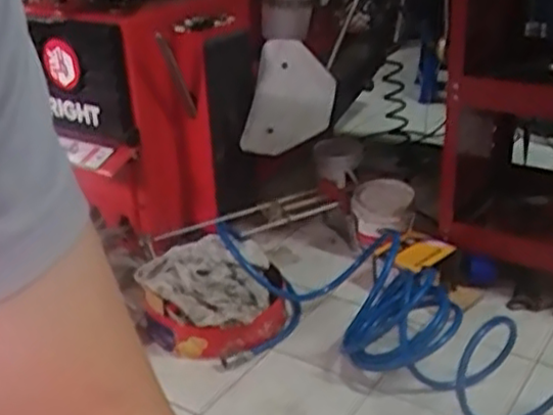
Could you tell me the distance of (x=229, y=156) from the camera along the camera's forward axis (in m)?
1.369

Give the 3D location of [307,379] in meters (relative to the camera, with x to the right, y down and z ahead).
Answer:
(0.048, 0.273, 1.147)

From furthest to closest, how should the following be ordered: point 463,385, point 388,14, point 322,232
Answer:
1. point 388,14
2. point 322,232
3. point 463,385

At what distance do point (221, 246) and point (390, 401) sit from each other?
17.08 inches

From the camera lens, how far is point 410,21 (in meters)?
2.088

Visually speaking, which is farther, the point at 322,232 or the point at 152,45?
the point at 322,232

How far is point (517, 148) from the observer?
5.115ft

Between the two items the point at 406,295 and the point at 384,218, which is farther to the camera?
the point at 384,218

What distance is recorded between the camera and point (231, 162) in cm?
137.0

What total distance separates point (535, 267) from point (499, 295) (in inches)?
3.10

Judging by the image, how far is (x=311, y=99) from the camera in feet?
4.222

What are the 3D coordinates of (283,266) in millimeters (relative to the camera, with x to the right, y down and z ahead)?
(14, 115, 1421)

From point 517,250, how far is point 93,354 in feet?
3.780

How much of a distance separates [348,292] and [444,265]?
0.190 m

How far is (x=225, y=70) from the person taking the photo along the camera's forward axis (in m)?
1.321

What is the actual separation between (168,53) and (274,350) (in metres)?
0.544

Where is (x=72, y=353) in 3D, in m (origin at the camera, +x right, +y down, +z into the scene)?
(-0.078, 0.055, 0.273)

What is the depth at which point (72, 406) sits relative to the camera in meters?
0.273

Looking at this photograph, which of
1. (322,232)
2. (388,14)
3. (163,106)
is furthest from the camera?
(388,14)

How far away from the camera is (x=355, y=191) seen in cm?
141.2

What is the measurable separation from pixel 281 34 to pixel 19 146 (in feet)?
3.862

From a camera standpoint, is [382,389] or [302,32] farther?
[302,32]

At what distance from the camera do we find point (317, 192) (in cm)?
150.4
